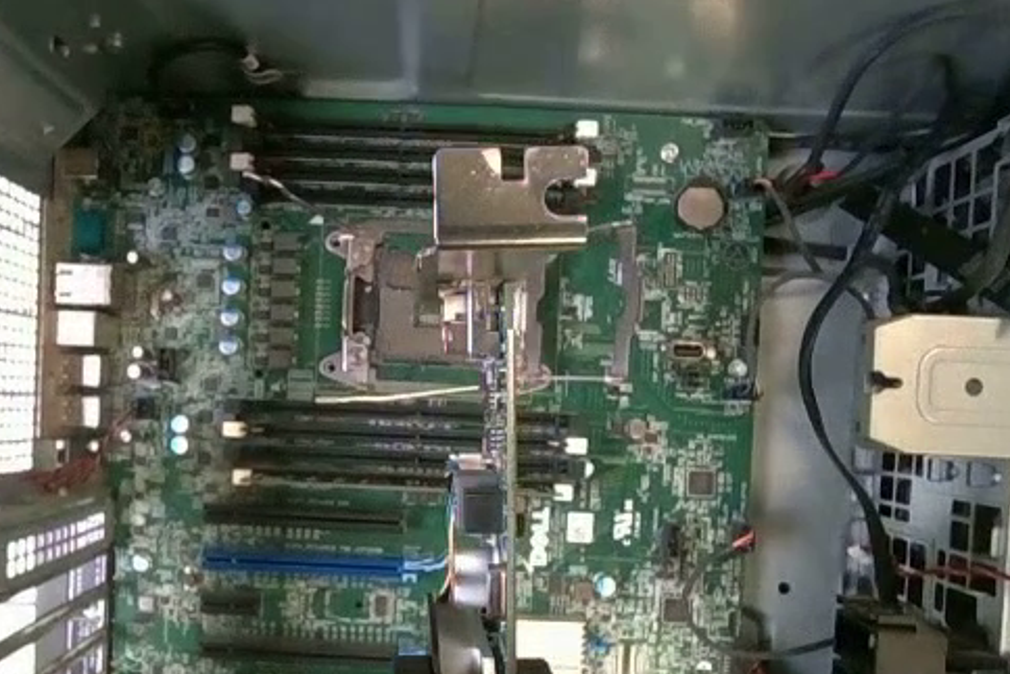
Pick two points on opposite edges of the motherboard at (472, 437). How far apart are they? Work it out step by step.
Physical size ≈ 28.8 cm
Edge pixels: (108, 443), (750, 433)
Size in the image = √((750 - 108)² + (443 - 433)²) = 642 px
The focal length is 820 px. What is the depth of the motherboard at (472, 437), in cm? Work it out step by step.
Distance from the camera = focal length · physical size / size in the image = 820 · 28.8 / 642 = 36.8 cm
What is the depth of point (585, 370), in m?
0.36
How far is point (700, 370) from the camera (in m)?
0.36
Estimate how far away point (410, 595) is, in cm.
37.0
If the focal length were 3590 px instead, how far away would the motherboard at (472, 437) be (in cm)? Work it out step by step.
Distance from the camera = focal length · physical size / size in the image = 3590 · 28.8 / 642 = 161.0 cm
